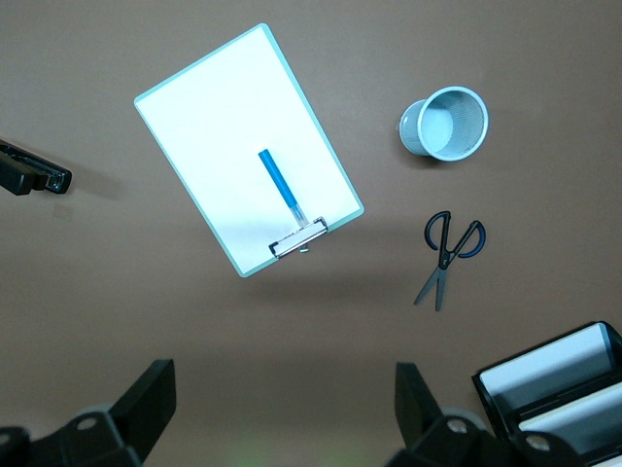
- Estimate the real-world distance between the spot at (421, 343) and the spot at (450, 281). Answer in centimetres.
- Around 11.6 centimetres.
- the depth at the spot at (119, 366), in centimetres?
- About 62.0 centimetres from the camera.
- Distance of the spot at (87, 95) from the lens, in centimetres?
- It's about 53.8 centimetres away.
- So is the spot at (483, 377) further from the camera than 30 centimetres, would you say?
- yes
